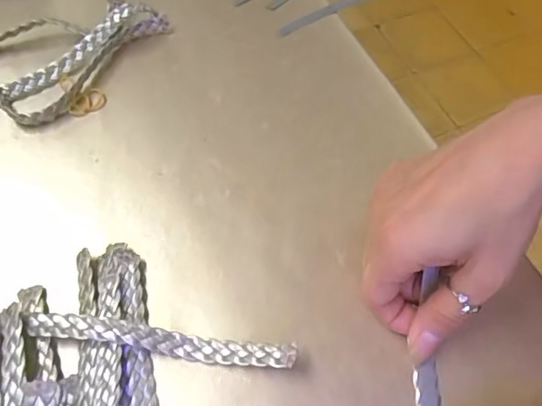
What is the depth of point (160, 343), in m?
0.264
